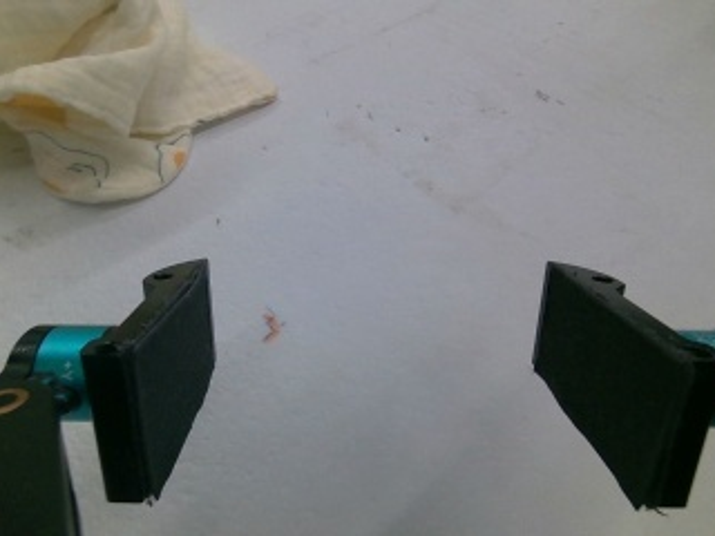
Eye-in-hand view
Of point (624, 340) and point (506, 400), which lies nearer to the camera? -> Point (624, 340)
Figure out the depth difference between point (666, 175) and the closer point (124, 420) -> 0.162 metres
How far from the camera would you say point (251, 445) is? -> 0.141 metres
How much distance lies between point (124, 420) and point (624, 340), point to point? -> 0.078 metres
